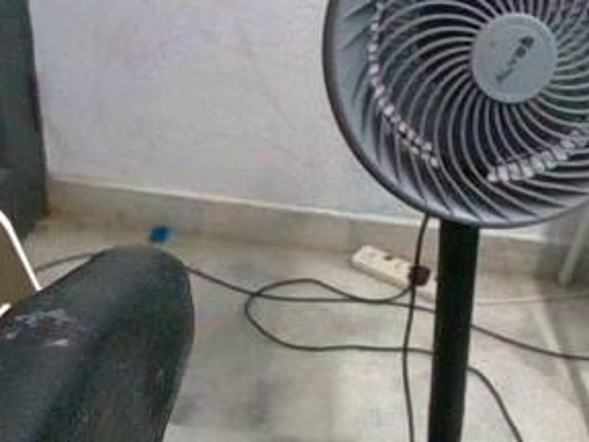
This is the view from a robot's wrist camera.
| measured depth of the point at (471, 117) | 22.8 in. |
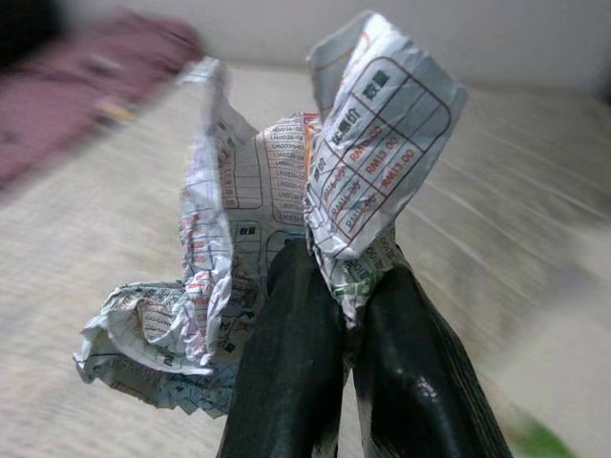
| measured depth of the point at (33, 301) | 22.0 in. |
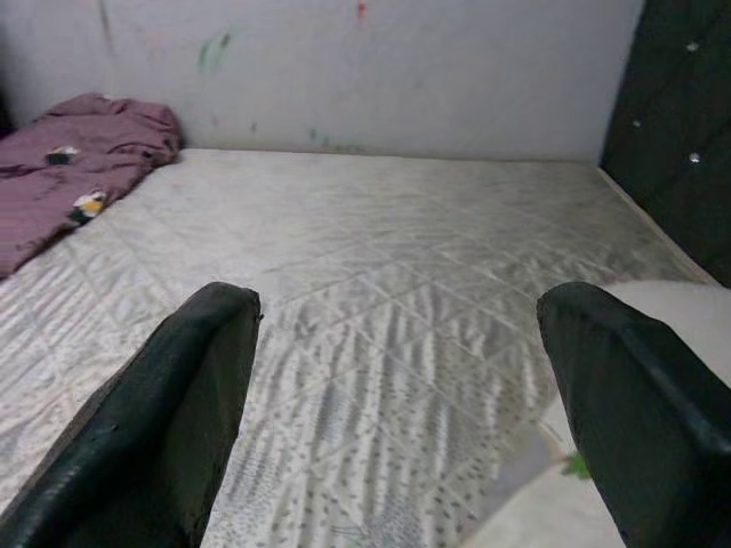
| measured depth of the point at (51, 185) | 42.4 in. |
